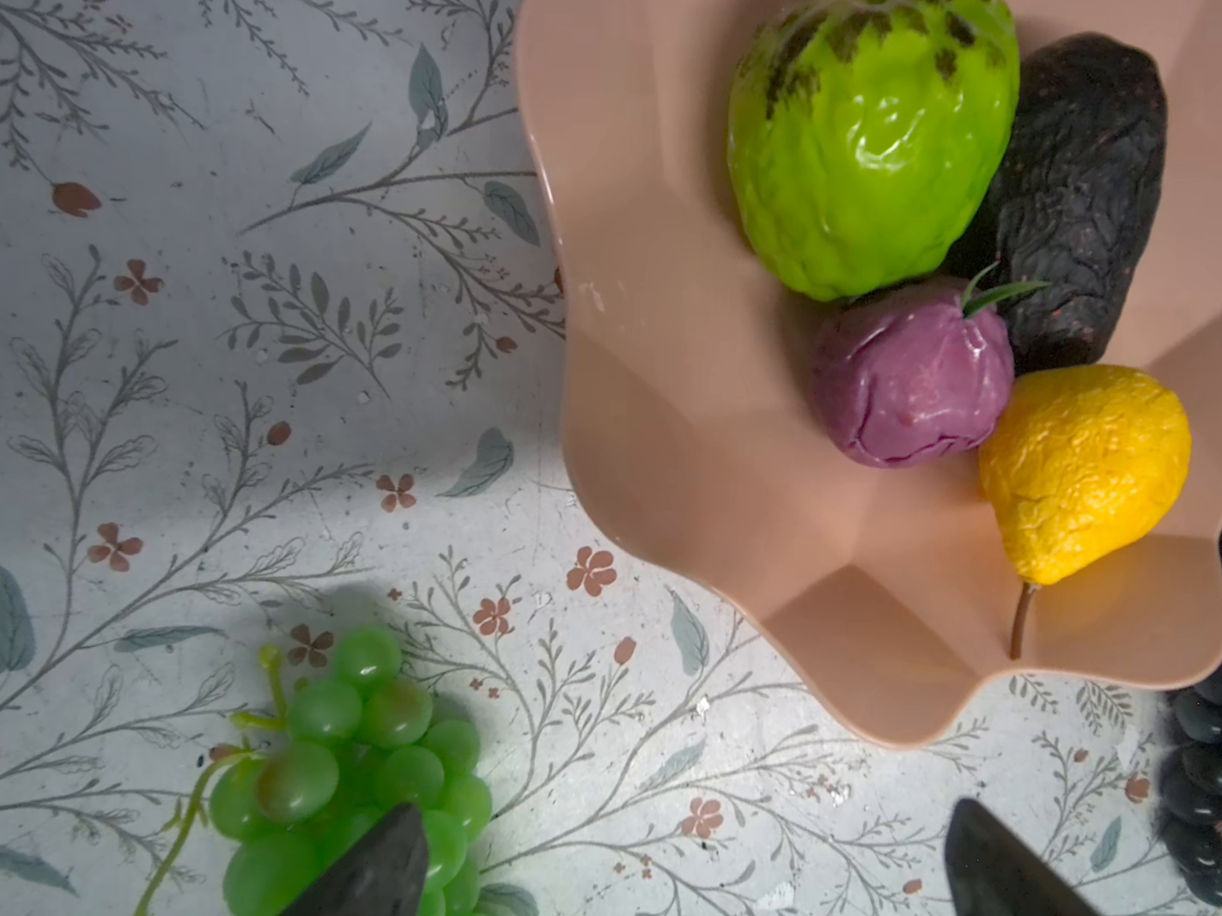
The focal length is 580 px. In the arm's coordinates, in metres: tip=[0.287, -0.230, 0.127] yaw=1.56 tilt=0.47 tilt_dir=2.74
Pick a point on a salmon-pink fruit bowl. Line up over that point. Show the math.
Salmon-pink fruit bowl: pixel (862, 562)
Where the gripper would land: (621, 641)
Offset right in the image ≈ 0.077 m
Offset up in the image ≈ 0.028 m
Image right, in the arm's axes = (cos(yaw), sin(yaw)) = (cos(1.56), sin(1.56)) = (0.011, 1.000)
Image up, in the arm's axes = (-sin(yaw), cos(yaw)) = (-1.000, 0.011)
Move = offset right × image right + offset up × image up = 0.077 × (0.011, 1.000) + 0.028 × (-1.000, 0.011) = (-0.027, 0.077) m
Goal = tip + move = (0.287, -0.230) + (-0.027, 0.077) = (0.260, -0.153) m
Distance to move = √((-0.027)² + 0.077²) = 0.082 m
Lined up before the move (within 0.02 m)? 0.082 ≥ 0.02, so no
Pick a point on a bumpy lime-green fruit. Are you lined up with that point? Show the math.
Bumpy lime-green fruit: pixel (873, 101)
Where the gripper would land: (621, 641)
Offset right in the image ≈ 0.051 m
Offset up in the image ≈ 0.133 m
Image right, in the arm's axes = (cos(yaw), sin(yaw)) = (cos(1.56), sin(1.56)) = (0.011, 1.000)
Image up, in the arm's axes = (-sin(yaw), cos(yaw)) = (-1.000, 0.011)
Move = offset right × image right + offset up × image up = 0.051 × (0.011, 1.000) + 0.133 × (-1.000, 0.011) = (-0.132, 0.052) m
Goal = tip + move = (0.287, -0.230) + (-0.132, 0.052) = (0.155, -0.178) m
Distance to move = √((-0.132)² + 0.052²) = 0.142 m
Lined up (within 0.02 m)? 0.142 ≥ 0.02, so no
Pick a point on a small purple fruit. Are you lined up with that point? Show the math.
Small purple fruit: pixel (914, 366)
Where the gripper would land: (621, 641)
Offset right in the image ≈ 0.075 m
Offset up in the image ≈ 0.083 m
Image right, in the arm's axes = (cos(yaw), sin(yaw)) = (cos(1.56), sin(1.56)) = (0.011, 1.000)
Image up, in the arm's axes = (-sin(yaw), cos(yaw)) = (-1.000, 0.011)
Move = offset right × image right + offset up × image up = 0.075 × (0.011, 1.000) + 0.083 × (-1.000, 0.011) = (-0.082, 0.076) m
Goal = tip + move = (0.287, -0.230) + (-0.082, 0.076) = (0.205, -0.154) m
Distance to move = √((-0.082)² + 0.076²) = 0.112 m
Lined up (within 0.02 m)? 0.112 ≥ 0.02, so no
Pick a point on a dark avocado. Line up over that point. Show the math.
Dark avocado: pixel (1068, 212)
Where the gripper would land: (621, 641)
Offset right in the image ≈ 0.121 m
Offset up in the image ≈ 0.123 m
Image right, in the arm's axes = (cos(yaw), sin(yaw)) = (cos(1.56), sin(1.56)) = (0.011, 1.000)
Image up, in the arm's axes = (-sin(yaw), cos(yaw)) = (-1.000, 0.011)
Move = offset right × image right + offset up × image up = 0.121 × (0.011, 1.000) + 0.123 × (-1.000, 0.011) = (-0.122, 0.122) m
Goal = tip + move = (0.287, -0.230) + (-0.122, 0.122) = (0.165, -0.108) m
Distance to move = √((-0.122)² + 0.122²) = 0.173 m
Lined up before the move (within 0.02 m)? 0.173 ≥ 0.02, so no
